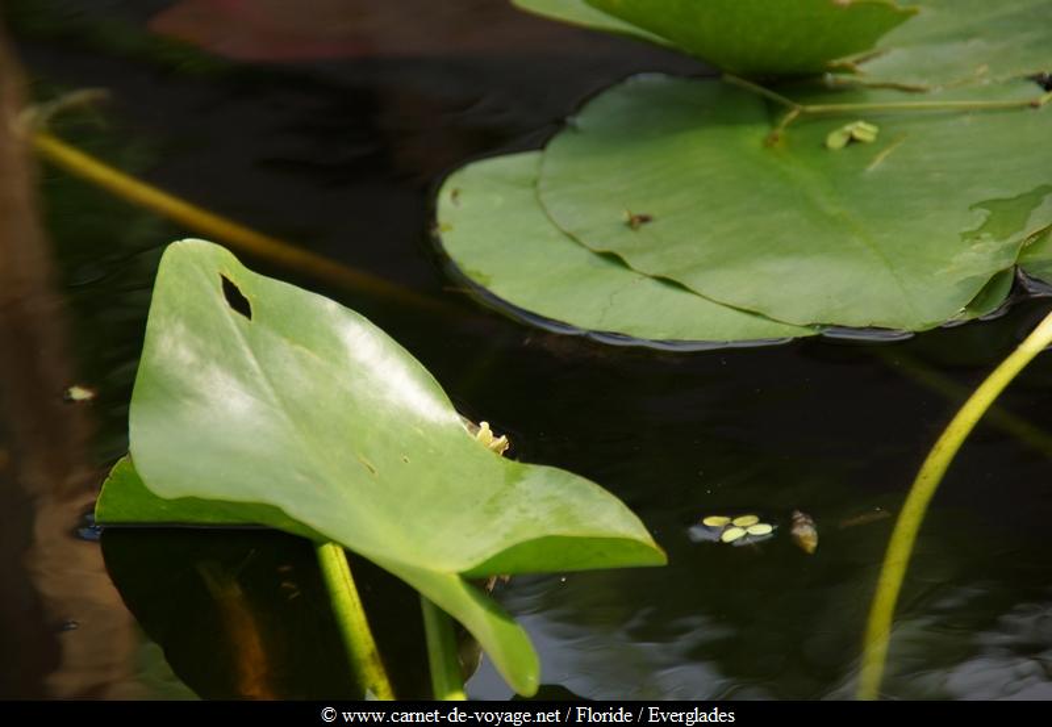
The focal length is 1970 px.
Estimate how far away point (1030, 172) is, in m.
0.938
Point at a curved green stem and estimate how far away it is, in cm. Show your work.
Location: (353, 621)
Edge pixels: (324, 543), (380, 698)
Apparent span = sqrt((380 - 324)**2 + (698 - 543)**2) = 165 px
Real span ~ 6.3 cm
Distance from the camera = focal length * real span / apparent span = 1970 * 6.3 / 165 = 75.2 cm
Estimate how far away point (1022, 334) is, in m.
0.891
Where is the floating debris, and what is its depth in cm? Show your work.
Location: (731, 530)
Edge pixels: (691, 530), (773, 529)
Apparent span = sqrt((773 - 691)**2 + (530 - 529)**2) = 82 px
Real span ~ 3.3 cm
Distance from the camera = focal length * real span / apparent span = 1970 * 3.3 / 82 = 79.3 cm
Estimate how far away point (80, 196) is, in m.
1.107
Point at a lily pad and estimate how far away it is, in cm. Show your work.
Location: (343, 450)
Edge pixels: (146, 343), (655, 564)
Apparent span = sqrt((655 - 146)**2 + (564 - 343)**2) = 555 px
Real span ~ 20.4 cm
Distance from the camera = focal length * real span / apparent span = 1970 * 20.4 / 555 = 72.4 cm
